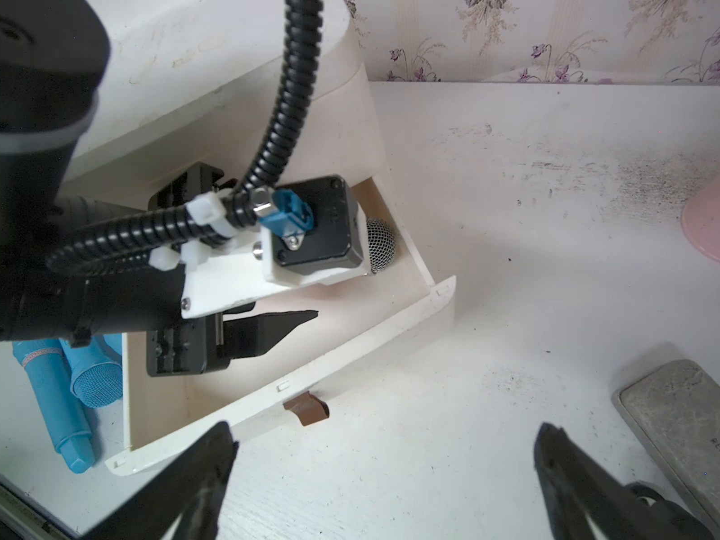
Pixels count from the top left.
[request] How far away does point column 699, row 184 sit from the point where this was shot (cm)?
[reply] 32.8 cm
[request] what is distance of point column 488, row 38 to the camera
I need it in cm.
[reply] 46.6 cm
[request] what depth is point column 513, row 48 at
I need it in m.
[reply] 0.463 m
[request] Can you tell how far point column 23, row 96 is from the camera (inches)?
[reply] 3.2 in
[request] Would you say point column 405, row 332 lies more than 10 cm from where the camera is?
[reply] yes
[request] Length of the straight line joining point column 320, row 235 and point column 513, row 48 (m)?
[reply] 0.524 m
